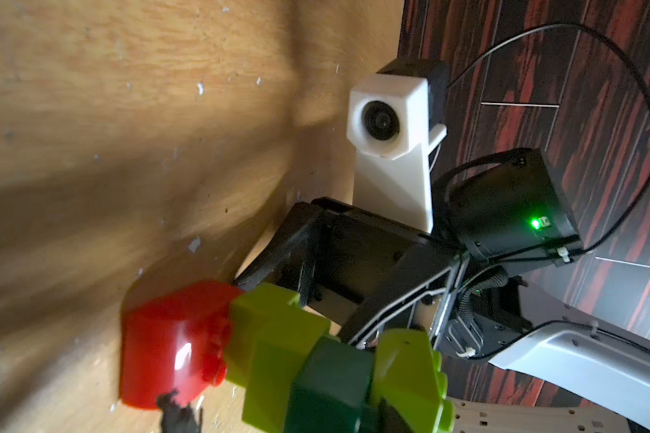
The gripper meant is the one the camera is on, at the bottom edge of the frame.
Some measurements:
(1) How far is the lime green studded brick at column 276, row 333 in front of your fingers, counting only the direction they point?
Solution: 1.1 in ahead.
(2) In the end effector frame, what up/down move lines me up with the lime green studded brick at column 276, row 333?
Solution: Move 0.2 in up.
